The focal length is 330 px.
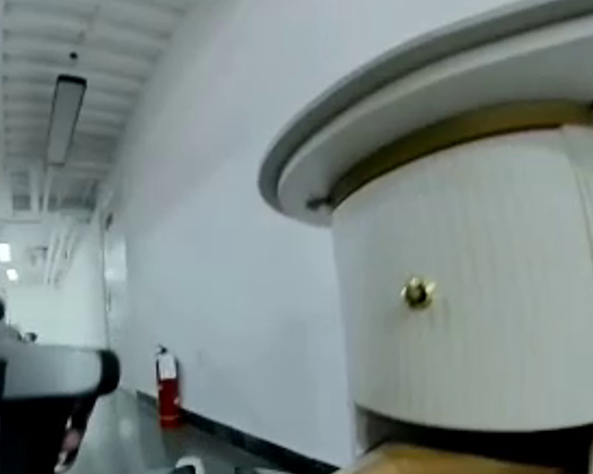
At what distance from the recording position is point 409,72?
0.796 ft

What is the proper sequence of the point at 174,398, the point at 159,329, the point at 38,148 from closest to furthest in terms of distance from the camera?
the point at 174,398, the point at 159,329, the point at 38,148

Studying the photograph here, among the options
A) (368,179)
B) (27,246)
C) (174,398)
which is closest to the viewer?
(368,179)

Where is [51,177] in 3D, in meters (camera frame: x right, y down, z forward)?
(-2.600, -0.782, 3.008)

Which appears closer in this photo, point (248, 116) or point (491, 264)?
point (491, 264)

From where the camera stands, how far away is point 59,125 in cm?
215.5

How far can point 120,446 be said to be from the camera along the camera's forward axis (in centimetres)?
129.9

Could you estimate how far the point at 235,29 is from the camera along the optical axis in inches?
58.93

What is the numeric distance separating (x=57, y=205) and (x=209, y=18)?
3.350 meters

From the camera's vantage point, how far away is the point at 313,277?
1.044 metres

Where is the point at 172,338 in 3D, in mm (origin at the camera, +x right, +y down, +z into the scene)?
(-734, 595, 1803)

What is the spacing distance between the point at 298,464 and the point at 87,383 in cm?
113.2

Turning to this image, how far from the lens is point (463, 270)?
0.253 m

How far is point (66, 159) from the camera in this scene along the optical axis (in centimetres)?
261.8

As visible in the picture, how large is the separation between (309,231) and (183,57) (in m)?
1.566

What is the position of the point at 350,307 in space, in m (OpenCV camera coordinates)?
(0.060, 0.075, 0.357)

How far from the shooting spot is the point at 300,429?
998mm

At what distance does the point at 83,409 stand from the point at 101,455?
1.635 metres

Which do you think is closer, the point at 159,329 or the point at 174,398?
the point at 174,398

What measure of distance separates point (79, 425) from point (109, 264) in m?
3.386

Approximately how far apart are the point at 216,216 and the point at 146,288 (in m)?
1.066

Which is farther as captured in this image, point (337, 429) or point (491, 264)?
point (337, 429)

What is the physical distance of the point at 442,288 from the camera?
26.2cm
